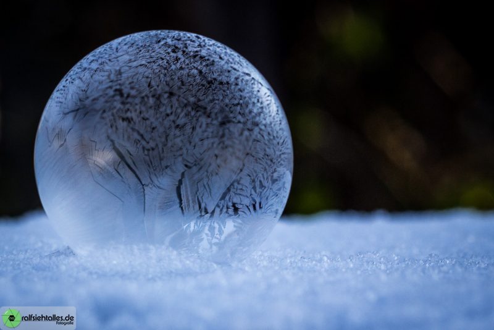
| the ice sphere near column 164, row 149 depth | 0.140 meters. |
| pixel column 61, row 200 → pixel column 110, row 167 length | 0.012 meters. |
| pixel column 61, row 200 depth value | 0.145 meters. |
